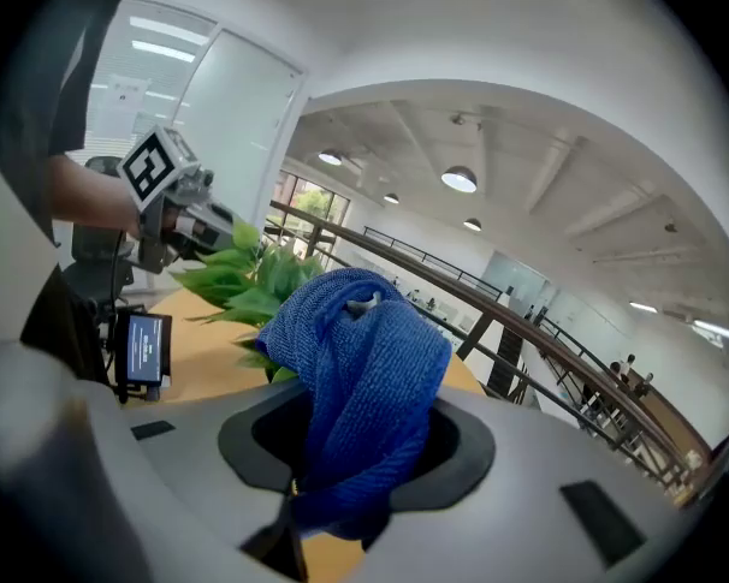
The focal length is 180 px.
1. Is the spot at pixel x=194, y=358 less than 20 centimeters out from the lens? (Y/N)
N
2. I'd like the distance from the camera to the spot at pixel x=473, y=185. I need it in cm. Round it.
about 196 centimeters
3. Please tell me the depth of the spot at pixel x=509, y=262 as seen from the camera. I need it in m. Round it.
about 4.54 meters
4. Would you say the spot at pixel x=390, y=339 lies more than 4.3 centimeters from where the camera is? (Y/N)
Y
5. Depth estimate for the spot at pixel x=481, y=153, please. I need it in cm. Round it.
about 266 centimeters
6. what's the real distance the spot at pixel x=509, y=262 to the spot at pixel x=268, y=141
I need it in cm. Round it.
about 612 centimeters
